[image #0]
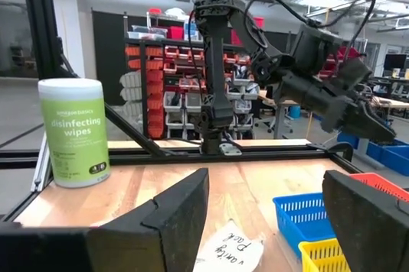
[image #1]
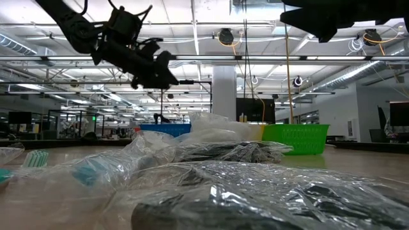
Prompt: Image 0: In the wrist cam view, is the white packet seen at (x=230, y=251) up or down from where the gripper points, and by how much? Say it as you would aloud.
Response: down twenty-one centimetres

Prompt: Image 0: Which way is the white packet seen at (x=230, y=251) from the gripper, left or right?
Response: left

